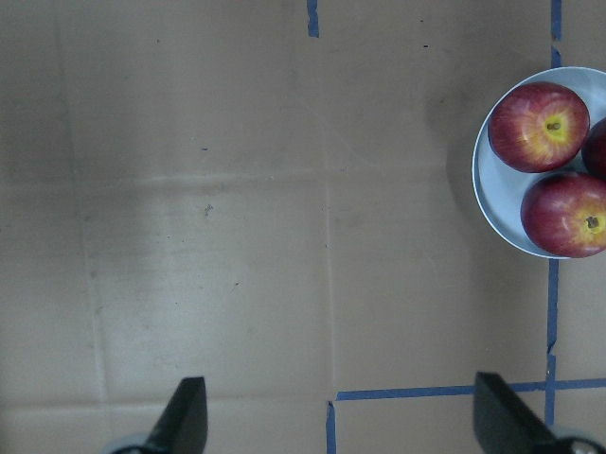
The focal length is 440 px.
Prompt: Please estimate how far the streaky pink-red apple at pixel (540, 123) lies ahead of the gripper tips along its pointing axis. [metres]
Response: 0.219m

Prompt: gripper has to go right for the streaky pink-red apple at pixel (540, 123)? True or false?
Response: true

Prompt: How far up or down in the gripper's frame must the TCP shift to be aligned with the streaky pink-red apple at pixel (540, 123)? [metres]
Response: 0.123m up

